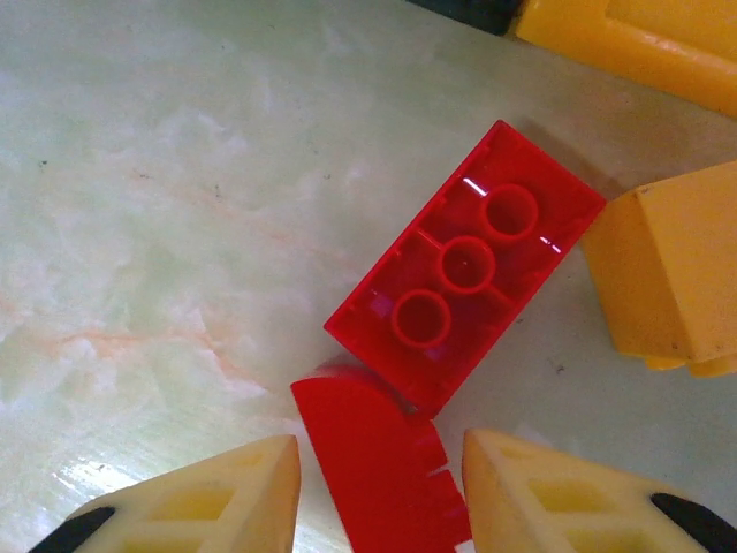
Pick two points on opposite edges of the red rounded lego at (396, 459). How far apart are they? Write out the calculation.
Real size ≈ 2.5 cm
Edge pixels: (327, 485), (440, 443)
Size in pixels = sqrt((440 - 327)^2 + (485 - 443)^2) = 121 px
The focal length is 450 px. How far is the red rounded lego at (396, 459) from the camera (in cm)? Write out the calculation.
Depth = focal length * real size / size in pixels = 450 * 2.5 / 121 = 9.3 cm
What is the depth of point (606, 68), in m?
0.10
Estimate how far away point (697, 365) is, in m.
0.10
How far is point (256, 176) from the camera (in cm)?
12.8
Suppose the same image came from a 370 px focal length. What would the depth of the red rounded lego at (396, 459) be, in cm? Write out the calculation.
Depth = focal length * real size / size in pixels = 370 * 2.5 / 121 = 7.6 cm
